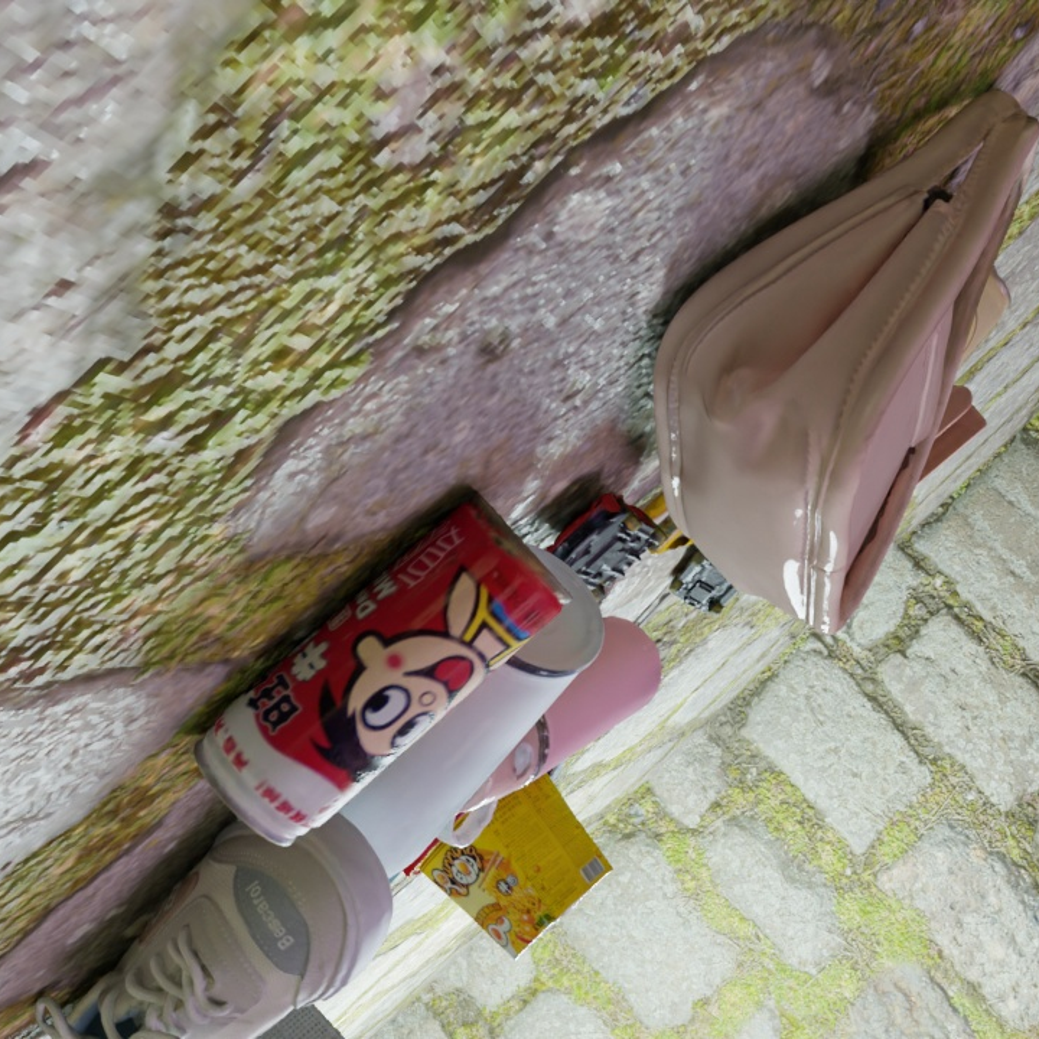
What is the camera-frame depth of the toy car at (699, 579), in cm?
93.2
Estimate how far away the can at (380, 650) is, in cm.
47.2
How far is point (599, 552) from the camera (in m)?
0.599
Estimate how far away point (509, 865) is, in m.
0.953
